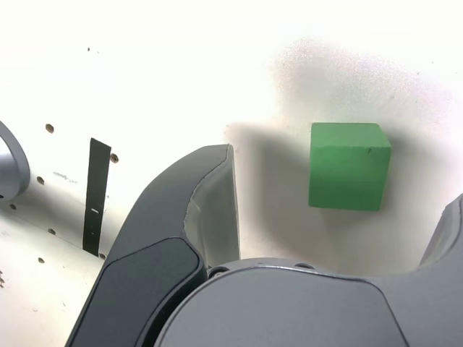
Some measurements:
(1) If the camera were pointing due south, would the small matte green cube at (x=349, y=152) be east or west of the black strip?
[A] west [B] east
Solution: A
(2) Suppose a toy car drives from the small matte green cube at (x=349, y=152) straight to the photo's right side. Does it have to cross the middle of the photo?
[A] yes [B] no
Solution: B
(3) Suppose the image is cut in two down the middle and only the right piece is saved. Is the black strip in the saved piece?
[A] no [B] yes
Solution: A
